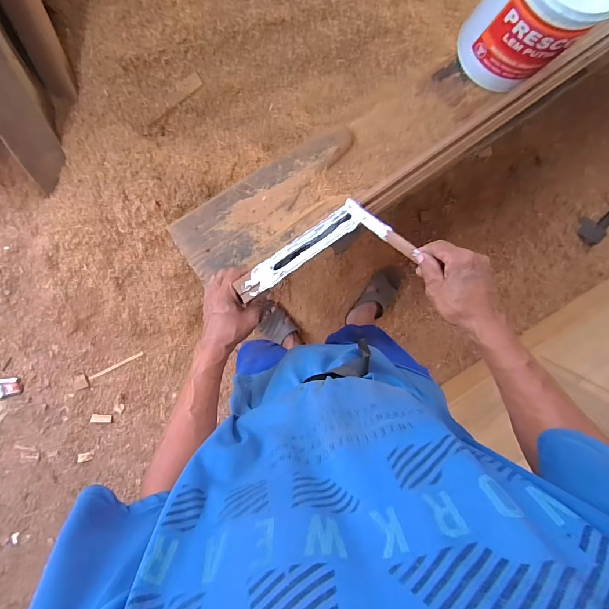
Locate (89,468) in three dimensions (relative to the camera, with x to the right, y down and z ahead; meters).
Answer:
(-0.812, 0.616, 1.298)

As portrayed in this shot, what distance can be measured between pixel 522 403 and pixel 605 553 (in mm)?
220

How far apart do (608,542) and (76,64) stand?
1.201 metres

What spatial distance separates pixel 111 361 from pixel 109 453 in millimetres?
352

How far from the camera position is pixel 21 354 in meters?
1.246

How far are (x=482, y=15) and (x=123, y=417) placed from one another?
1535 mm

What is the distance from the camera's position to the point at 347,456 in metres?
0.305

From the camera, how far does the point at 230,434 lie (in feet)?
1.236

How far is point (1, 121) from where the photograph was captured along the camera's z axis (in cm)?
80.7

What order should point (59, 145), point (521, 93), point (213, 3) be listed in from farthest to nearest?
1. point (59, 145)
2. point (213, 3)
3. point (521, 93)

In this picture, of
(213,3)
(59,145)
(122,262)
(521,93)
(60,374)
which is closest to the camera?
(521,93)

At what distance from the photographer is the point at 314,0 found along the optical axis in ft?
2.551

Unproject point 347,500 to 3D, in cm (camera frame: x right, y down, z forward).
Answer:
(3.0, 14.3, 26.3)

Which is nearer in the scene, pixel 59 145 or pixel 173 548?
pixel 173 548

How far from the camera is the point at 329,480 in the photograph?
288 millimetres

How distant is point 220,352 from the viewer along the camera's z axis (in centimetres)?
51.4

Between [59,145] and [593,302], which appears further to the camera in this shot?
[593,302]

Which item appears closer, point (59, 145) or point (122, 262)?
point (59, 145)

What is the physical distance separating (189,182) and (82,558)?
0.778 metres

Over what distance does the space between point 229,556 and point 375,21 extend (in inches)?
39.76

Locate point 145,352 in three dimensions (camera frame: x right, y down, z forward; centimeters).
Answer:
(-59.9, 17.9, 128.7)

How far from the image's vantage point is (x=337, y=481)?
28.6 cm

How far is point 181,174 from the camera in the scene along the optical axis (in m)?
0.853
